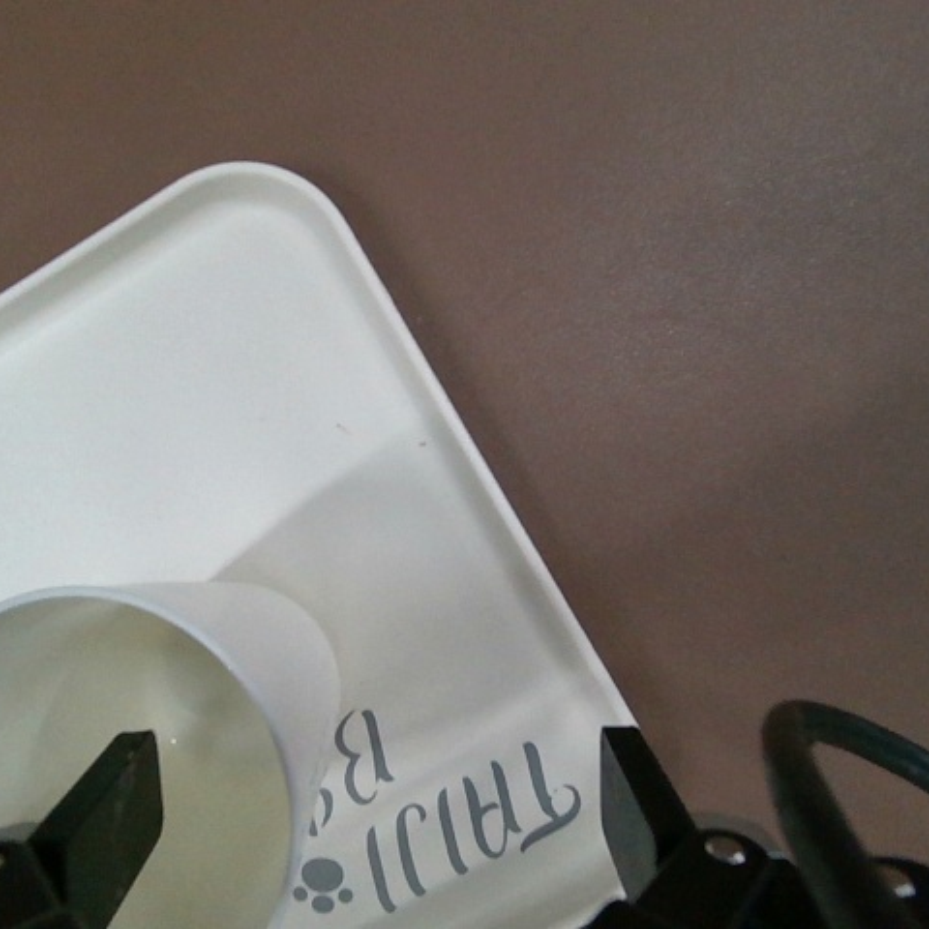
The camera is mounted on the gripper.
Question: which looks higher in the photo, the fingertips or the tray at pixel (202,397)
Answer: The tray at pixel (202,397)

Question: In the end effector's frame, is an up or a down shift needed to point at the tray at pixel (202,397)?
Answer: Up

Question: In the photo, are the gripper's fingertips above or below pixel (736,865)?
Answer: Above

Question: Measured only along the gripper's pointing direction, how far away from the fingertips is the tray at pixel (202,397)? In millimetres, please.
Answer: Roughly 55 millimeters

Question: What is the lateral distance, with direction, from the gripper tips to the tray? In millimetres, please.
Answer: 52 millimeters to the left

